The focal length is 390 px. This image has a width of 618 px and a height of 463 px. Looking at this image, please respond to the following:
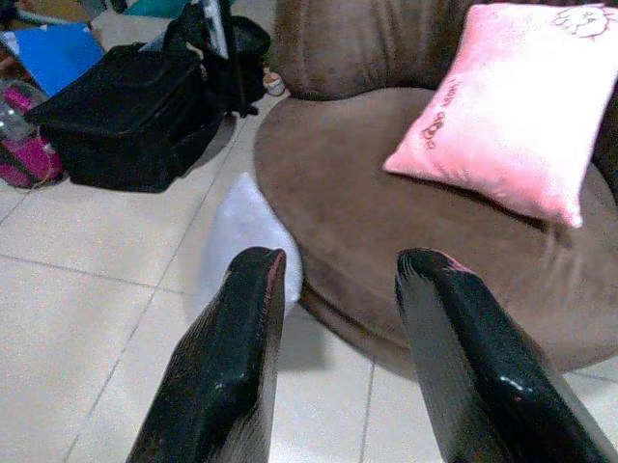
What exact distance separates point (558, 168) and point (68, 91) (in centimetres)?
125.4

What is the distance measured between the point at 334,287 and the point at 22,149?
1.02m

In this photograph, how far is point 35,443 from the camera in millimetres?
780

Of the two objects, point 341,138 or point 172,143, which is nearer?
point 341,138

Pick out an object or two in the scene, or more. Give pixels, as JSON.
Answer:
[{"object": "tiled floor", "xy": [86, 318]}]

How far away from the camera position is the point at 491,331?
2.49 inches

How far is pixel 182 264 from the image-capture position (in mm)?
1023

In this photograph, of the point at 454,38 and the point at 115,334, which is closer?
the point at 454,38

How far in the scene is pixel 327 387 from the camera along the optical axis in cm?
80.5

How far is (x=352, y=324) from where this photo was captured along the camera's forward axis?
0.74 meters

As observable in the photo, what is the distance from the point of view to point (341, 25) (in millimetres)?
739

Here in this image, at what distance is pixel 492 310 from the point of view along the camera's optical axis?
67mm

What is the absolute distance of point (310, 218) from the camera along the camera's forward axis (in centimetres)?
63.3

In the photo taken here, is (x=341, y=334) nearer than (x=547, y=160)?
No

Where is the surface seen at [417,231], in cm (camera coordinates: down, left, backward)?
(0.5, -16.1, -57.9)

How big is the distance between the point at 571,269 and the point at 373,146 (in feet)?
1.15

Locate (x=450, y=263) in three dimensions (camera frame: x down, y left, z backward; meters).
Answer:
(0.008, -0.030, -0.083)

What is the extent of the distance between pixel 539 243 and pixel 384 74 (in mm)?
482
